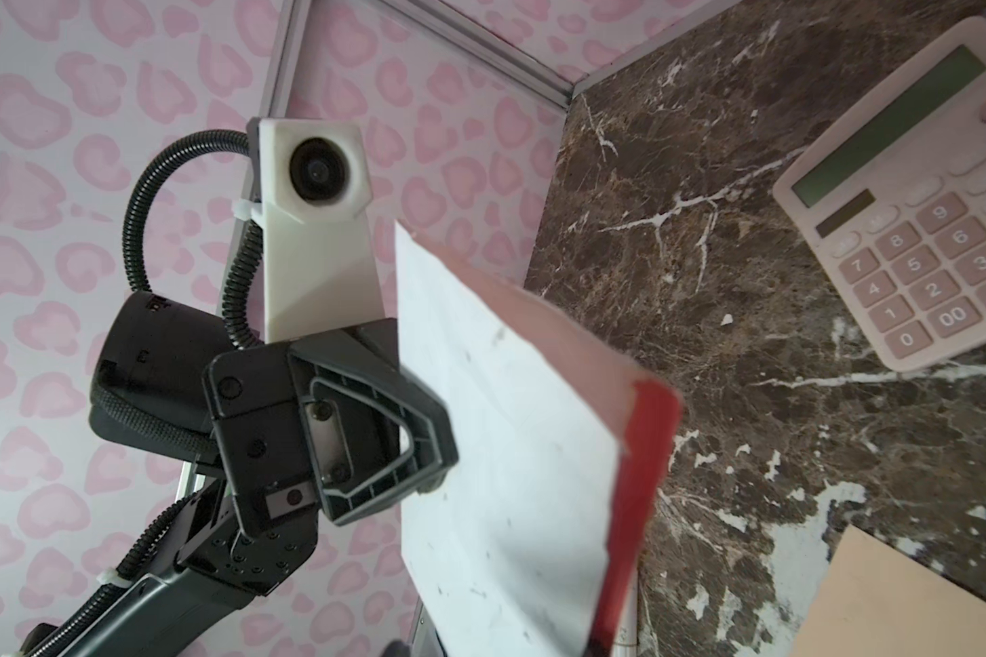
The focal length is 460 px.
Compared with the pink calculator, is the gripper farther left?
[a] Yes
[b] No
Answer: [a] Yes
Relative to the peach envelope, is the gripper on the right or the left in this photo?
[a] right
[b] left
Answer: [b] left
